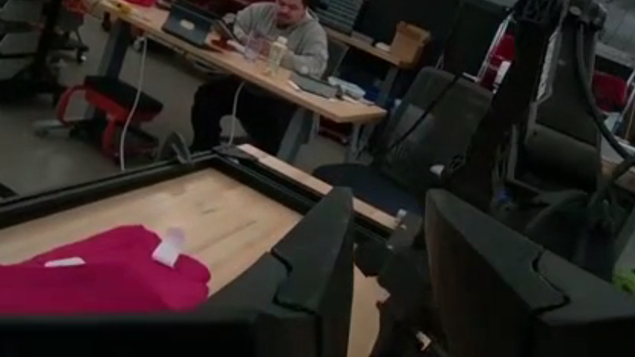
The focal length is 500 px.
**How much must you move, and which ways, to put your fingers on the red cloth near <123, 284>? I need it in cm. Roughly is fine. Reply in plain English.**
The move is 17 centimeters to the left, 17 centimeters down and 20 centimeters forward.

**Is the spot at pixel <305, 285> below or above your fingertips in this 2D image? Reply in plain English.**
The spot at pixel <305, 285> appears below the fingertips in the 2D image.

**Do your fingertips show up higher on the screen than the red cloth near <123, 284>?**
Yes.

